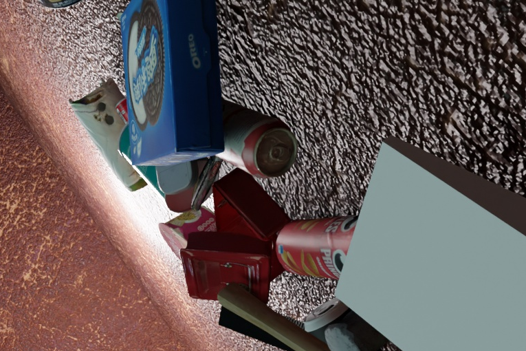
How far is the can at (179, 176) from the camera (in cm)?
100.0
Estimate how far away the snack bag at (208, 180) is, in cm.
86.5
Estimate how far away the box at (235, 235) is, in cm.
91.0
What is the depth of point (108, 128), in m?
1.14
